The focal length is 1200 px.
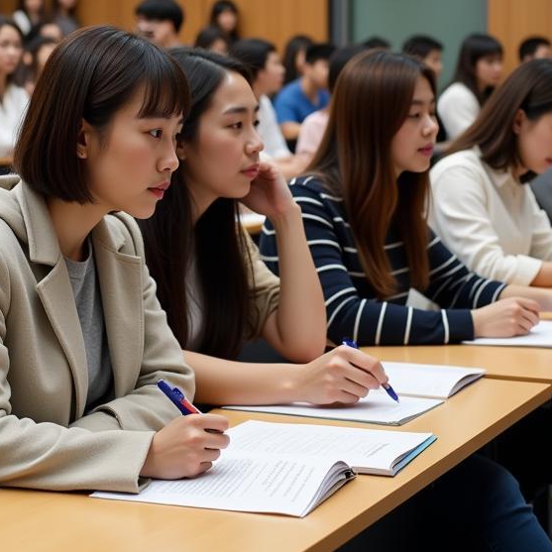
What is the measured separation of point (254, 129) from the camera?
2262mm

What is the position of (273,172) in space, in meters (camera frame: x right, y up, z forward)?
(-0.01, 0.20, 2.33)

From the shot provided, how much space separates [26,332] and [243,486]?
1.17 ft

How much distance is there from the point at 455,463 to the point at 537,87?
1.81 metres

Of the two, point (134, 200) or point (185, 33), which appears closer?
point (134, 200)

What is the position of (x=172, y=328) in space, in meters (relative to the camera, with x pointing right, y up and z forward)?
(-0.19, -0.10, 2.21)

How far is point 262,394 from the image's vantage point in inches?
80.2

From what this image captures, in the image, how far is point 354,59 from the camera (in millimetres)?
2703

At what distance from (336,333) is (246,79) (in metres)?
0.61

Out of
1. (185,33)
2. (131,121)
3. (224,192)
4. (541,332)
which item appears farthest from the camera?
(185,33)

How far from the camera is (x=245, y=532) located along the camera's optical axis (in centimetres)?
138

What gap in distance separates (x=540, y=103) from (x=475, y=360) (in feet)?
3.85

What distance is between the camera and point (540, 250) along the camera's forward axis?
3643mm

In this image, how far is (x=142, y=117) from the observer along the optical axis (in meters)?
1.67

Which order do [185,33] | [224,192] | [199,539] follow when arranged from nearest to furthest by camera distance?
[199,539] < [224,192] < [185,33]

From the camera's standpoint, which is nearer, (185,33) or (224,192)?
(224,192)

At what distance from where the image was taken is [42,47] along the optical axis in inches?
290

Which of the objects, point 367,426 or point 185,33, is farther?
point 185,33

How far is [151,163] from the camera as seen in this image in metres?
1.68

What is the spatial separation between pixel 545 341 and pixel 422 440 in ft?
2.83

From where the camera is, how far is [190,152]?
2195 mm

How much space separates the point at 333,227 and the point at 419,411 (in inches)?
30.6

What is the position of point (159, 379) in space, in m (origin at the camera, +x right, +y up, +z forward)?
(-0.18, -0.16, 1.84)
